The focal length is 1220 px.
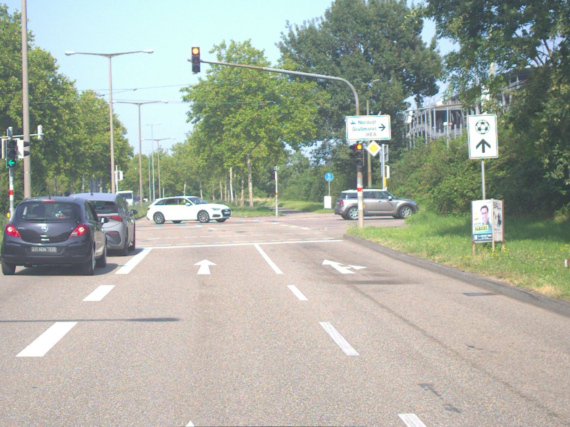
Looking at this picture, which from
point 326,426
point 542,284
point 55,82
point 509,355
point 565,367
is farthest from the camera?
point 55,82

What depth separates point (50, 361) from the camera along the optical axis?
11.2 metres

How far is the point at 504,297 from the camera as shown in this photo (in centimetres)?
1868

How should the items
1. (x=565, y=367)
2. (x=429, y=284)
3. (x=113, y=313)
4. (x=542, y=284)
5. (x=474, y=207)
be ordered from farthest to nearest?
(x=474, y=207), (x=429, y=284), (x=542, y=284), (x=113, y=313), (x=565, y=367)

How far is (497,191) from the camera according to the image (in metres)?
39.4

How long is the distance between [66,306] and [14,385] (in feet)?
22.9

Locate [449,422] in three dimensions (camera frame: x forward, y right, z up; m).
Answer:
(8.35, 1.12, -1.41)

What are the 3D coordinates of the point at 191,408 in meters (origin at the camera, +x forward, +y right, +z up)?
(8.84, -0.68, -1.41)

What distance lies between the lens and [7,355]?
11.6m

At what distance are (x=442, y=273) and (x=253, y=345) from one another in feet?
39.1

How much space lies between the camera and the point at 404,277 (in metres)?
23.0

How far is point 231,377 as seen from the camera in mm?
10415

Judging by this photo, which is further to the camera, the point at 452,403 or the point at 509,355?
the point at 509,355

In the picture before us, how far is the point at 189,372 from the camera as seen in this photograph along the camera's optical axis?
10.6 meters

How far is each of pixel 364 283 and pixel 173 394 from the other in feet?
38.5

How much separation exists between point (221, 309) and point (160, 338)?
3273 mm

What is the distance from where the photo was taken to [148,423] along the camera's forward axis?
8.32 meters

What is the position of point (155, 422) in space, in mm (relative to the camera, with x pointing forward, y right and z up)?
(8282, -881, -1413)

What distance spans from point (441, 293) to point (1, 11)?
63186 millimetres

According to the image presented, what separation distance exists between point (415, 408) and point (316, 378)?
64.8 inches

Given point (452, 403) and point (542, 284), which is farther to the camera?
point (542, 284)

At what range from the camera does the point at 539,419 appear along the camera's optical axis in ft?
27.5
